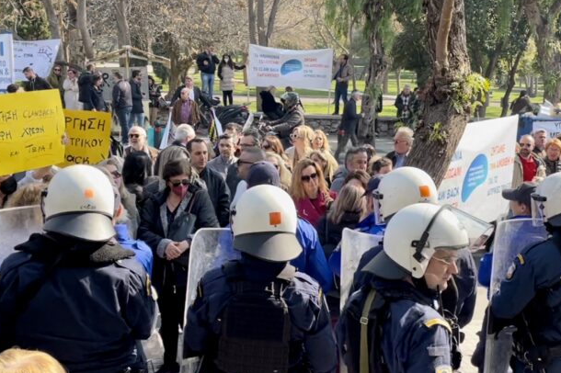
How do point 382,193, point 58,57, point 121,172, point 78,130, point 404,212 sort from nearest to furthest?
point 404,212
point 382,193
point 121,172
point 78,130
point 58,57

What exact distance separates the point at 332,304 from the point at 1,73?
26.7 ft

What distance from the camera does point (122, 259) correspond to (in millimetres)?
3409

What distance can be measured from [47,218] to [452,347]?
5.89 feet

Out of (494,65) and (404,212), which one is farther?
(494,65)

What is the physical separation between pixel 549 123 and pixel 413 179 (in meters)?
9.56

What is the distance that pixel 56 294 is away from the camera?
3.26 metres

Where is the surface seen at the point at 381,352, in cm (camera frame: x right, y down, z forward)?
(39, 64, 302)

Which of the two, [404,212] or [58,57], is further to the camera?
[58,57]

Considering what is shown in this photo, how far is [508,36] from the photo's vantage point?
24.6m

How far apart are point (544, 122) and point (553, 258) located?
32.2ft

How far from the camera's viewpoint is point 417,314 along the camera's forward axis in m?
2.85

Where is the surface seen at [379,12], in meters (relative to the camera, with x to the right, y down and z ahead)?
(2.03, -3.58, 16.11)

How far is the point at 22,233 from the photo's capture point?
4122 mm

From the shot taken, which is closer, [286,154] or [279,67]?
[286,154]

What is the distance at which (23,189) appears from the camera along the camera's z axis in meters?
4.78

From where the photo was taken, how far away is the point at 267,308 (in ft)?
10.3

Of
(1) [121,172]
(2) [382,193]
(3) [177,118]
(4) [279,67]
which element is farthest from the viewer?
(4) [279,67]

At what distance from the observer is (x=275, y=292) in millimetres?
3187

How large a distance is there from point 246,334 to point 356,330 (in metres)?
0.45

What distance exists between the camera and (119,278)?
3.33 meters

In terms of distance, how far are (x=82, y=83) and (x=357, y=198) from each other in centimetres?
1568

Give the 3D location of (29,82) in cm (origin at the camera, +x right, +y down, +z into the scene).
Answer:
(-647, -269, 2027)
